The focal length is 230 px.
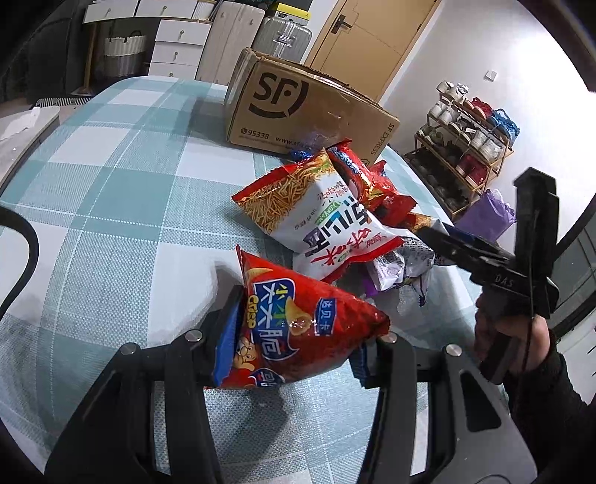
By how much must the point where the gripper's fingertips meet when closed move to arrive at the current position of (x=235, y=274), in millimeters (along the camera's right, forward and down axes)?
(-48, 54, 0)

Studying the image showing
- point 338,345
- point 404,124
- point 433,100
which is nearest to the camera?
point 338,345

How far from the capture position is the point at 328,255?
17.0 centimetres

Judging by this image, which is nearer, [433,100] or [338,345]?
[338,345]

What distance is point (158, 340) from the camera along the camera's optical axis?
4.82 inches

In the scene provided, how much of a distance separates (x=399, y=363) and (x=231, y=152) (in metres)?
0.31

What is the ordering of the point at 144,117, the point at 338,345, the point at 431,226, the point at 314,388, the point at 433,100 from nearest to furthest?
the point at 338,345 < the point at 314,388 < the point at 431,226 < the point at 144,117 < the point at 433,100

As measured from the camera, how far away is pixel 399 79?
2.39 m

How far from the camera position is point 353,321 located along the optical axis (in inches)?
3.41

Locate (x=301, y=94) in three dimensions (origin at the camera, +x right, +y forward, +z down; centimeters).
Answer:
(1.0, 24.5, -17.2)

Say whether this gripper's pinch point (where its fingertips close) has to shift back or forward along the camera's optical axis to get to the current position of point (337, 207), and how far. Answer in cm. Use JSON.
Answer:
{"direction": "forward", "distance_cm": 4.1}

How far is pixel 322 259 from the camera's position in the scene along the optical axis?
0.560ft

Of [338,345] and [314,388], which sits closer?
[338,345]

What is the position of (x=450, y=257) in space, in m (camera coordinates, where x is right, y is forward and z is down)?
(0.149, 0.178, 0.022)

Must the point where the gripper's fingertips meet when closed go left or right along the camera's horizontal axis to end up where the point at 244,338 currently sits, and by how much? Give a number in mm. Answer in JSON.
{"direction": "left", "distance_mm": 21}

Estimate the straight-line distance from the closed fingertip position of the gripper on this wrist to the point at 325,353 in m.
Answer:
0.05

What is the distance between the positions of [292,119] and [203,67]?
1799 mm

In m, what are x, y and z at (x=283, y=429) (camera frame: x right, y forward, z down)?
(-0.007, 0.110, 0.130)

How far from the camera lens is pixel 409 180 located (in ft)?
1.78

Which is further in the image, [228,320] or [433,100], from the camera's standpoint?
[433,100]

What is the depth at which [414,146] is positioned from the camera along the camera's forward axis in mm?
2303

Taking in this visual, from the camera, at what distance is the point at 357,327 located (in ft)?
0.28

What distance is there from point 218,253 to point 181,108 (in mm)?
315

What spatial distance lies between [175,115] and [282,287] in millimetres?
361

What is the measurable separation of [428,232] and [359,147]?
0.586 ft

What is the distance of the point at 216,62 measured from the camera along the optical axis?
139.1cm

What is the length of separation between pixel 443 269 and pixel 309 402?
31.0 centimetres
